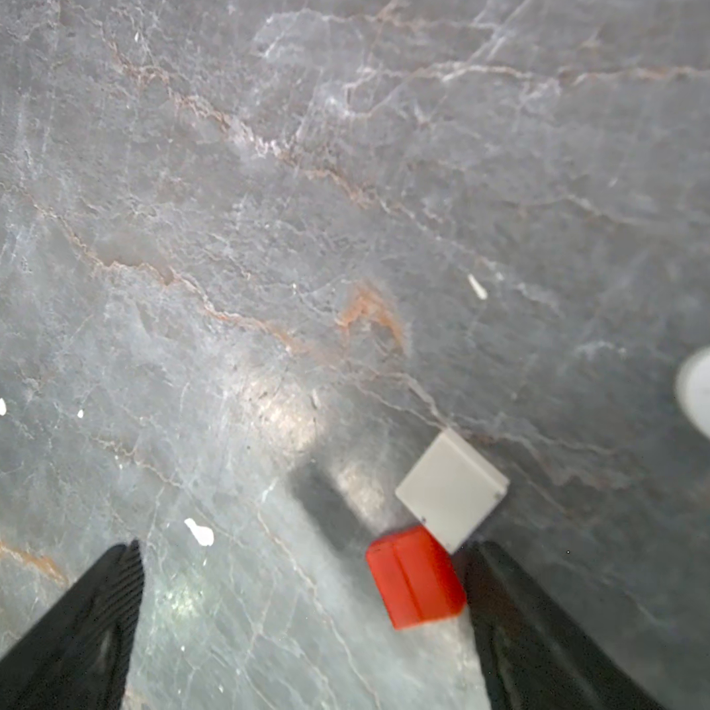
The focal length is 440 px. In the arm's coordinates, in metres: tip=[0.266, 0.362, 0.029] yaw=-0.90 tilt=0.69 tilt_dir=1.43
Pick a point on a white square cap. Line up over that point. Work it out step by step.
White square cap: pixel (450, 490)
Where the gripper would land: (347, 527)
Offset right in the image ≈ 0.026 m
Offset up in the image ≈ 0.014 m
Image right, in the arm's axes = (cos(yaw), sin(yaw)) = (cos(-0.90), sin(-0.90)) = (0.622, -0.783)
Image up, in the arm's axes = (-sin(yaw), cos(yaw)) = (0.783, 0.622)
Move = offset right * image right + offset up * image up = 0.026 * (0.622, -0.783) + 0.014 * (0.783, 0.622) = (0.027, -0.012) m
Goal = tip + move = (0.266, 0.362) + (0.027, -0.012) = (0.293, 0.350) m
Length of the move = sqrt(0.027^2 + (-0.012)^2) = 0.030 m
Lined up already (within 0.02 m)? 0.030 >= 0.02, so no
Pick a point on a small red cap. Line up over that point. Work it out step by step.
Small red cap: pixel (415, 577)
Where the gripper would land: (347, 527)
Offset right in the image ≈ 0.020 m
Offset up in the image ≈ -0.004 m
Image right, in the arm's axes = (cos(yaw), sin(yaw)) = (cos(-0.90), sin(-0.90)) = (0.622, -0.783)
Image up, in the arm's axes = (-sin(yaw), cos(yaw)) = (0.783, 0.622)
Move = offset right * image right + offset up * image up = 0.020 * (0.622, -0.783) + (-0.004) * (0.783, 0.622) = (0.009, -0.018) m
Goal = tip + move = (0.266, 0.362) + (0.009, -0.018) = (0.275, 0.344) m
Length of the move = sqrt(0.009^2 + (-0.018)^2) = 0.02012 m
Lined up already (within 0.02 m)? 0.02012 >= 0.02, so no
